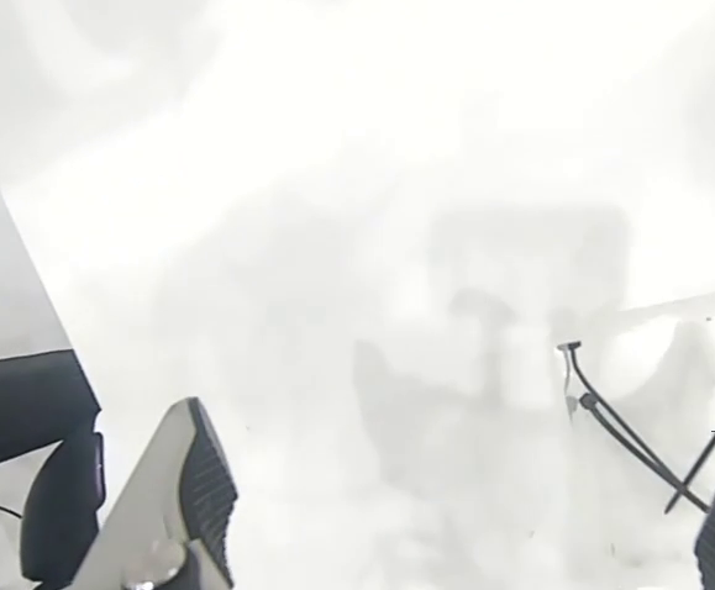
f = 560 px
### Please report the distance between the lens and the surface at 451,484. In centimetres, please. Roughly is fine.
about 20cm

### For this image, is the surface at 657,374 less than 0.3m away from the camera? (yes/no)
yes

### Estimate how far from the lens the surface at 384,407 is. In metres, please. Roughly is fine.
about 0.21m

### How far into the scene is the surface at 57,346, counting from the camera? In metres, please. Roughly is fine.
about 1.25m

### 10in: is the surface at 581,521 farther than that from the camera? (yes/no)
no

